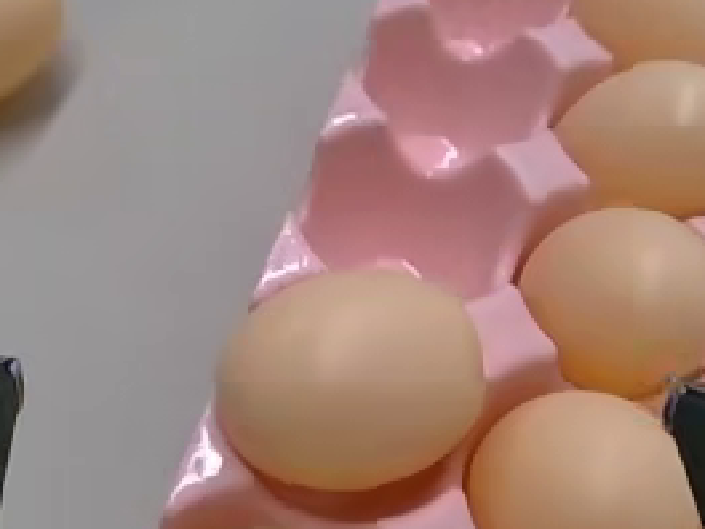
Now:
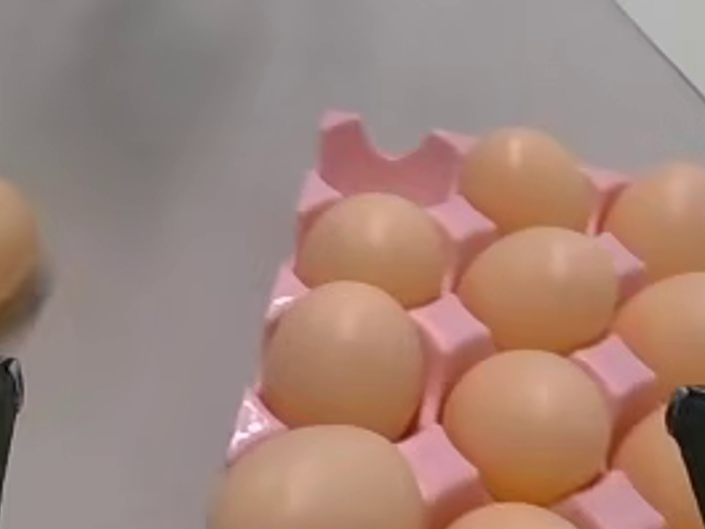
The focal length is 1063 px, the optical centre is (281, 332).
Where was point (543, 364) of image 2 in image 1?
[651, 229]
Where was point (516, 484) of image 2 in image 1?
[601, 370]
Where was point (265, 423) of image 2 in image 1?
[304, 262]
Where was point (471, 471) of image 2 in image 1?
[548, 347]
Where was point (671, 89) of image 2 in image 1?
out of view
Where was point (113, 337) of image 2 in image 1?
[141, 145]
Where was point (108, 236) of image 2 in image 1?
[149, 26]
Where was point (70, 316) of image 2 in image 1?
[94, 115]
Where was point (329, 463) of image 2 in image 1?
[376, 318]
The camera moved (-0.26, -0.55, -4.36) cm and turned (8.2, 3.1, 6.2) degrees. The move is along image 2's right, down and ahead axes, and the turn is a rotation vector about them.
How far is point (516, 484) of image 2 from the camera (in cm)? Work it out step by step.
Same point in image 1: (601, 370)
Lens distortion: small
With the camera's turn undone = (601, 370) rotated by (-8.2, -3.1, -6.2) degrees = (553, 490)
Parallax in x = 553 - 516 = 37 px
Pixels from centre = 553 - 281 = 272 px
Depth = (focal length × move right - pixels from centre × move ahead) / parallax = (1063 × (-0.26) - 272 × (-4.36)) / 37 = (-276.38 - (-1185.92)) / 37 = 909.54 / 37 = 24.6 cm
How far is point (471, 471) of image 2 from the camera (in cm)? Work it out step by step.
Same point in image 1: (548, 347)
Lens distortion: small
With the camera's turn undone = (548, 347) rotated by (-8.2, -3.1, -6.2) degrees = (498, 473)
Parallax in x = 498 - 471 = 27 px
Pixels from centre = 498 - 281 = 217 px
Depth = (focal length × move right - pixels from centre × move ahead) / parallax = (1063 × (-0.26) - 217 × (-4.36)) / 27 = (-276.38 - (-946.12)) / 27 = 669.74 / 27 = 24.8 cm
